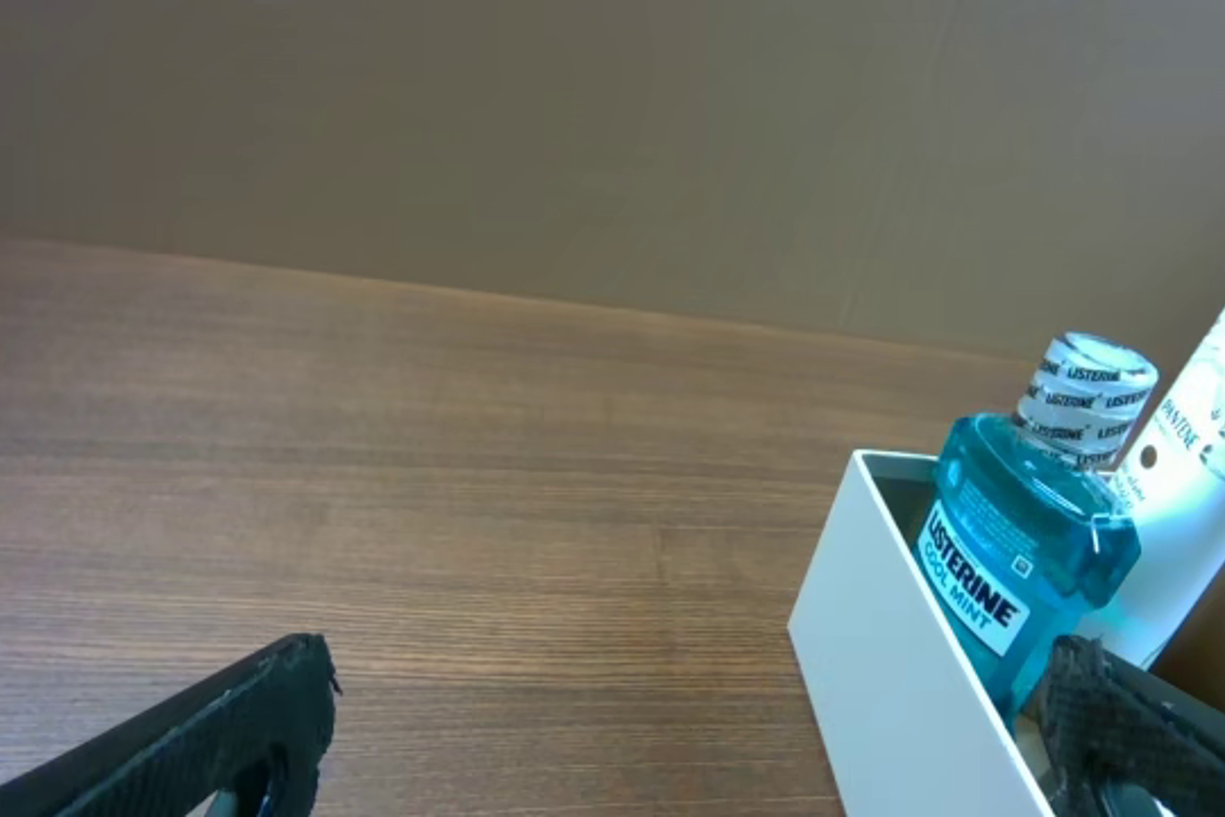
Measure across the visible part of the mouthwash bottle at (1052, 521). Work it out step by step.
Actual size ≈ 7.0 cm
Opposite edges: (949, 438), (1122, 577)
Size in the image = √((1122 - 949)² + (577 - 438)²) = 222 px
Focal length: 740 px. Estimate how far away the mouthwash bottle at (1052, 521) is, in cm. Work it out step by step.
Distance = focal length · actual size / size in the image = 740 · 7.0 / 222 = 23.3 cm
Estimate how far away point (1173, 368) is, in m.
0.73
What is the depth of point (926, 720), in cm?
21.6
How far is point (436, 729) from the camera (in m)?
0.26
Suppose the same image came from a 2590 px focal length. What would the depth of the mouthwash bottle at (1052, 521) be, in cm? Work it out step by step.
Distance = focal length · actual size / size in the image = 2590 · 7.0 / 222 = 81.7 cm
